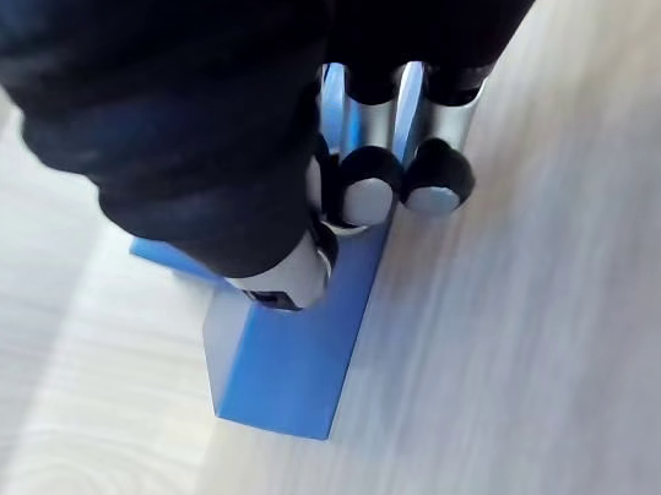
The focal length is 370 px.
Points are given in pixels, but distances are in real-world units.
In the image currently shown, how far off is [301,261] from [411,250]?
0.067 meters

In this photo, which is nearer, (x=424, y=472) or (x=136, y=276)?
(x=424, y=472)

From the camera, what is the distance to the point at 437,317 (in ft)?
0.374

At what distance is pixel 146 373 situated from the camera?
0.346 meters

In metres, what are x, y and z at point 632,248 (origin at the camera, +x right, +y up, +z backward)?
(0.055, 0.000, -0.070)

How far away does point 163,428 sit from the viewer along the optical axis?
0.351m

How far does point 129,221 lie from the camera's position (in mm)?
59

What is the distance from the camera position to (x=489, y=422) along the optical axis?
0.085m

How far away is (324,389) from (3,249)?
344 mm

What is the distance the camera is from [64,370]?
1.083 feet

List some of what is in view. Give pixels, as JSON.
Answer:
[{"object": "blue folder", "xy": [286, 375]}]

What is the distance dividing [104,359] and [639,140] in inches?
15.83

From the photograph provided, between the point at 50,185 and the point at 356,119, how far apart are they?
1.149 feet

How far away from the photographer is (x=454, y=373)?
101mm

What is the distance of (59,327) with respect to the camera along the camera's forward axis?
0.329m

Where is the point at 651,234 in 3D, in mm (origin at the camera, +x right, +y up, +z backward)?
(57, 2, -67)

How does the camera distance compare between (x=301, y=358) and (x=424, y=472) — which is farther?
(x=301, y=358)

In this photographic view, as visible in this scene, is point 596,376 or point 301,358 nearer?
point 596,376
